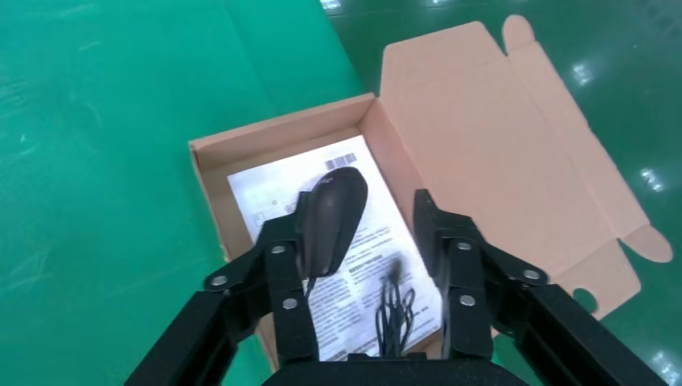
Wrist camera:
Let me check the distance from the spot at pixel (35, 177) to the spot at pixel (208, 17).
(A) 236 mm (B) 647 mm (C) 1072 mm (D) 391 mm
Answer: A
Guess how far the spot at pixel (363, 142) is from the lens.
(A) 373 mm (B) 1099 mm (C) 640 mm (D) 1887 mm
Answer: A
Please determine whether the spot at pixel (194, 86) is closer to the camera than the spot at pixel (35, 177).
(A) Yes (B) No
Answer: B
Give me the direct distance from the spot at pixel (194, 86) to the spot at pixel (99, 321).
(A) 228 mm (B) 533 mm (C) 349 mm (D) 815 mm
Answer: A
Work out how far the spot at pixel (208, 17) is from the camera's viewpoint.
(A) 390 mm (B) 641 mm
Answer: A
